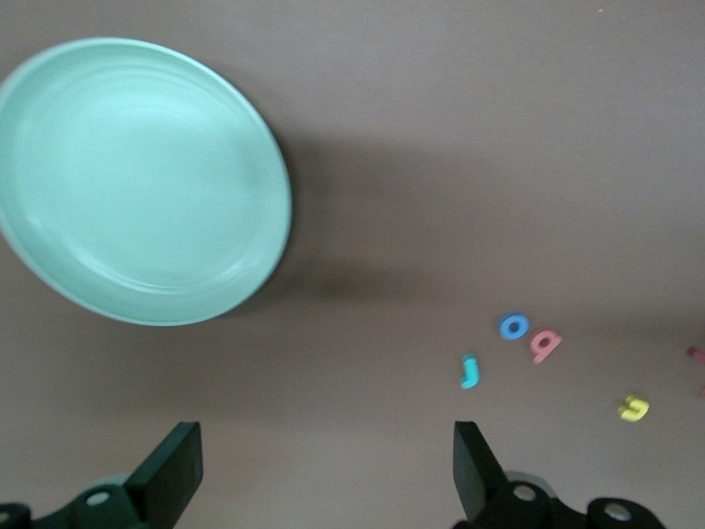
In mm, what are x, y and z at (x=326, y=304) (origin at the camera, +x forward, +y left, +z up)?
(363, 25, -30)

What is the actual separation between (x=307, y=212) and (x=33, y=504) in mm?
412

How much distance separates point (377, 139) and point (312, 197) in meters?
0.065

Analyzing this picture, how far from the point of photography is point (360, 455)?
432 millimetres

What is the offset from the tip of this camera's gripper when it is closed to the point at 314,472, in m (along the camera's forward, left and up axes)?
(0.273, 0.032, -0.146)

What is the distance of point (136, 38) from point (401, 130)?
188 mm

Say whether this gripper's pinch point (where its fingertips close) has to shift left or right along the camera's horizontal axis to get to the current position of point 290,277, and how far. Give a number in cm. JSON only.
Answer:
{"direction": "left", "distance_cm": 4.3}

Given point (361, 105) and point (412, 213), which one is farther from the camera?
point (412, 213)

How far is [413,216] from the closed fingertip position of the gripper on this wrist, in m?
0.211

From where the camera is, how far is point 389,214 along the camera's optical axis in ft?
1.105

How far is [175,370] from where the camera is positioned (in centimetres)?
37.7

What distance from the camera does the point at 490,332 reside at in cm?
38.6

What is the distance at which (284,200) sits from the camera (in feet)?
0.997

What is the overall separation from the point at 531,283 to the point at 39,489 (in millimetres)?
512

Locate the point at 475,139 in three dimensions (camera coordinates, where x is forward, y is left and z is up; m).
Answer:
(0.319, -0.090, 0.097)

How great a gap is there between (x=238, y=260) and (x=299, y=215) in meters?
0.059

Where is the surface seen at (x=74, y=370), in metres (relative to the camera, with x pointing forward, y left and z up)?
(0.370, 0.246, -0.089)

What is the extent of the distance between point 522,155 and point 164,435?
404 mm

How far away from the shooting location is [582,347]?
40.0cm

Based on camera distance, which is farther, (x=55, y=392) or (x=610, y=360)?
(x=610, y=360)

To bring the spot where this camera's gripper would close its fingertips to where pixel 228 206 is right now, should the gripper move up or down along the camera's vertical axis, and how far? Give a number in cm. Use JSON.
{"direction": "up", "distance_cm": 10.9}

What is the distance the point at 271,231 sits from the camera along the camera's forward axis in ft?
1.044

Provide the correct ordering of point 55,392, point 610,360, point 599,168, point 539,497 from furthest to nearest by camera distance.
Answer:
point 610,360 > point 55,392 > point 599,168 > point 539,497

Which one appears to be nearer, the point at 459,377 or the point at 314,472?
the point at 459,377

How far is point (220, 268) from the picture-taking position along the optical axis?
0.335 m

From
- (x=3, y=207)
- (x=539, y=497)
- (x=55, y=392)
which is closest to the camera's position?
(x=539, y=497)

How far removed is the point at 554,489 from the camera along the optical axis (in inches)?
18.67
